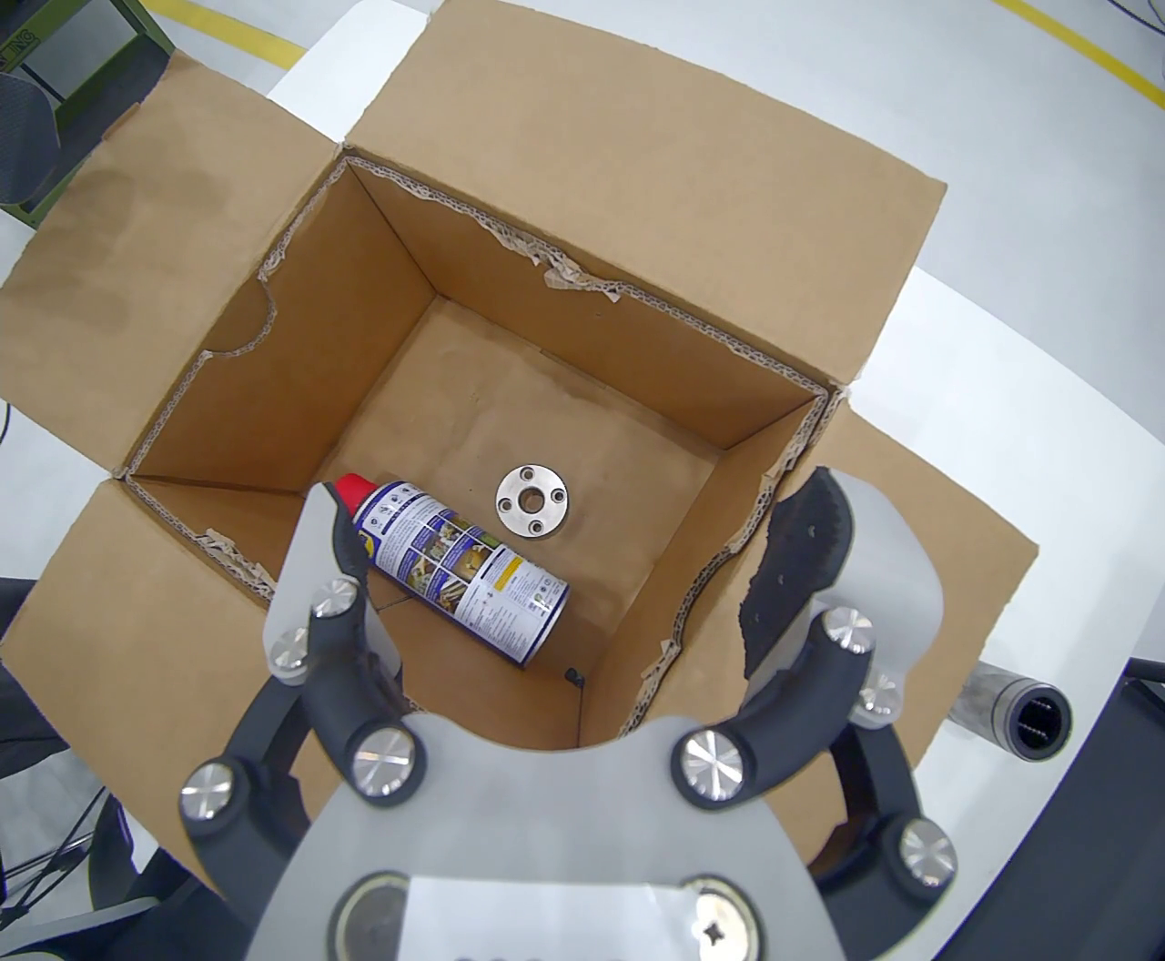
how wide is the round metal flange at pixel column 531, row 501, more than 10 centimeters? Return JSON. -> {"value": false}
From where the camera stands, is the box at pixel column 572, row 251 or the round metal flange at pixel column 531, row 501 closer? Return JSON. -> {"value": "box"}
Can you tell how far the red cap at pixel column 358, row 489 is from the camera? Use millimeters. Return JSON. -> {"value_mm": 323}
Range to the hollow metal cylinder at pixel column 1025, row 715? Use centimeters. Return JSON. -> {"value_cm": 25.1}
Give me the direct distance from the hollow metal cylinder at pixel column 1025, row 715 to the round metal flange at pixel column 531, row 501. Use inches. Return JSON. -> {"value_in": 14.5}
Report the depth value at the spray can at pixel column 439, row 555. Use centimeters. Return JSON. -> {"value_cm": 29.3}
